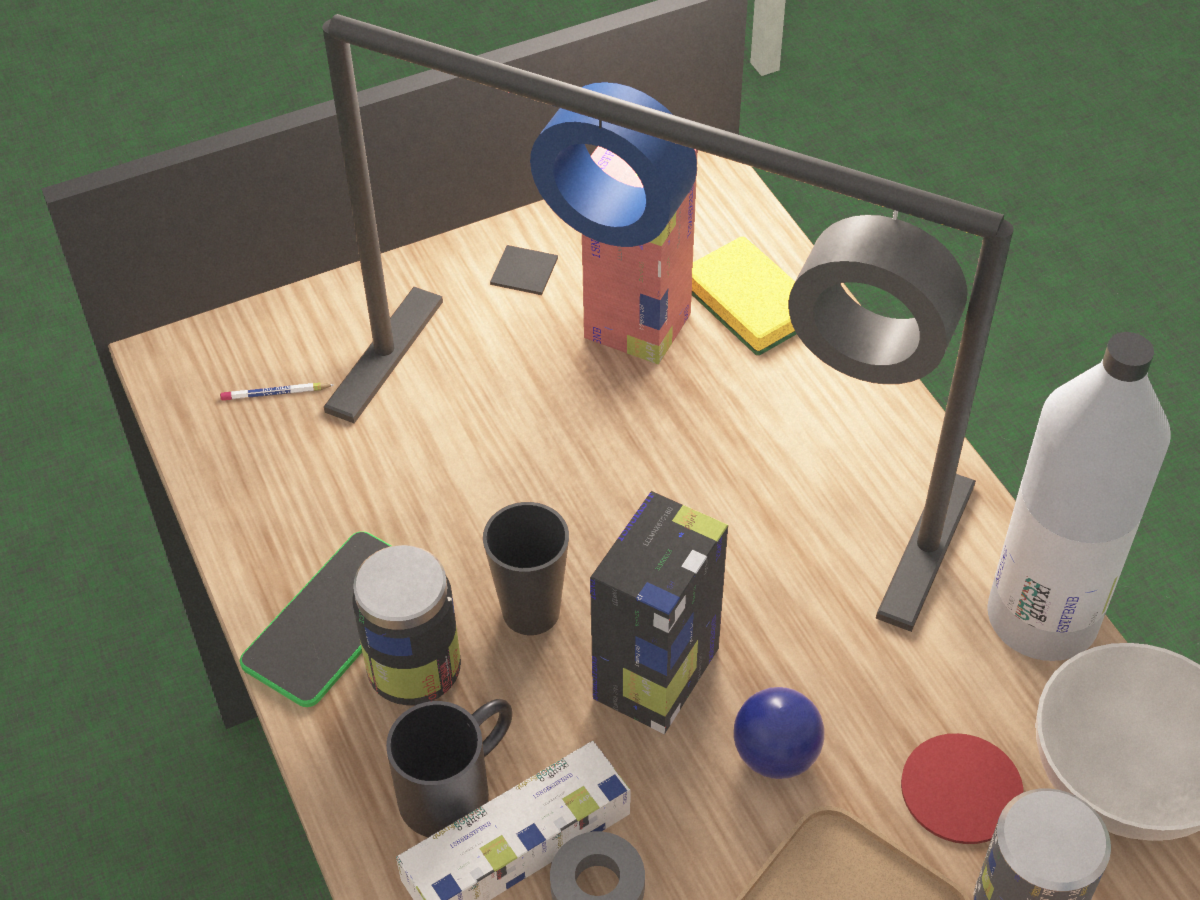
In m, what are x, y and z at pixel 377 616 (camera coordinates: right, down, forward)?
(-0.159, 0.119, 1.270)

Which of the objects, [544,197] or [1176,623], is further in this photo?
[1176,623]

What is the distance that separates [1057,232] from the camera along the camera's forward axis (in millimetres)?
2639

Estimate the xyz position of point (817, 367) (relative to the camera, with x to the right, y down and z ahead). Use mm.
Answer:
(193, -73, 1573)

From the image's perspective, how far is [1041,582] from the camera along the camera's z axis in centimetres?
131.0

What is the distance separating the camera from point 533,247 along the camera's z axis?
1672 mm

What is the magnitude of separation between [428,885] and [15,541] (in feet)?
4.142

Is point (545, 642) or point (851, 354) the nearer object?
point (851, 354)

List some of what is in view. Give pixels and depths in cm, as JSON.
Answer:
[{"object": "mug", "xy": [442, 755], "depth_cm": 132.3}, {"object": "phone", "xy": [314, 630], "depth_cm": 139.4}]

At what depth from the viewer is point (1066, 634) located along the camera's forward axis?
53.17 inches

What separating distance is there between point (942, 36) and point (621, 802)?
198.0 cm

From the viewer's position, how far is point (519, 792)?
1269 mm

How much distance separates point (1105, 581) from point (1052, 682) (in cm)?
8.5

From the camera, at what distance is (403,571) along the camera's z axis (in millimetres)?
1293

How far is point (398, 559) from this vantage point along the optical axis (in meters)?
1.300

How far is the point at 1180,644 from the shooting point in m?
2.182

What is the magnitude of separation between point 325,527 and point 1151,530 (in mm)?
1250
